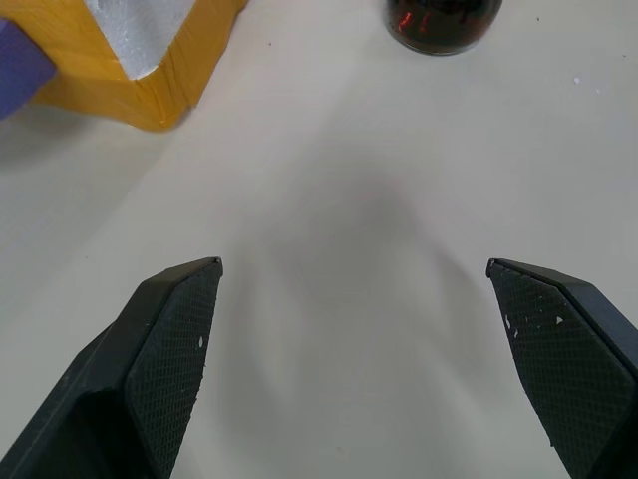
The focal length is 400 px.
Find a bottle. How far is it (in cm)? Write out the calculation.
Pixel: (435, 27)
Edges: (389, 27), (488, 27)
Size in the image = 488 - 389 = 99 px
Actual size: about 4.7 cm
Distance = focal length * actual size / size in the image = 400 * 4.7 / 99 = 19.0 cm
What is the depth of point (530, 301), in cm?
8.4
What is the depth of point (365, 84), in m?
0.183
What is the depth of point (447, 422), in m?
0.131
